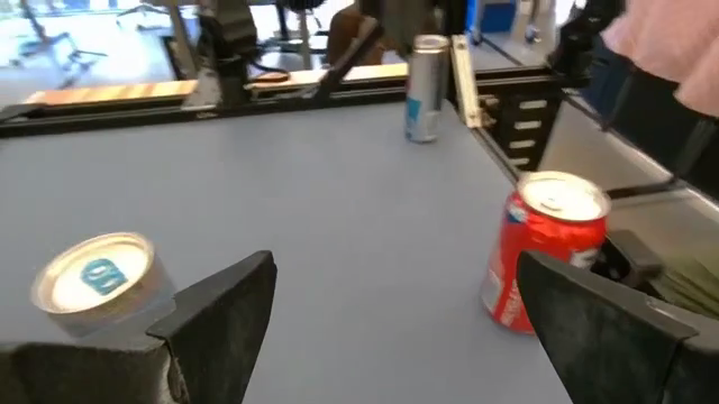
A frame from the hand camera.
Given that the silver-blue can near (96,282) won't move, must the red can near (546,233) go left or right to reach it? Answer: Left
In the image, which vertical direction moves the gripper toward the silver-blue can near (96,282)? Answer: Down
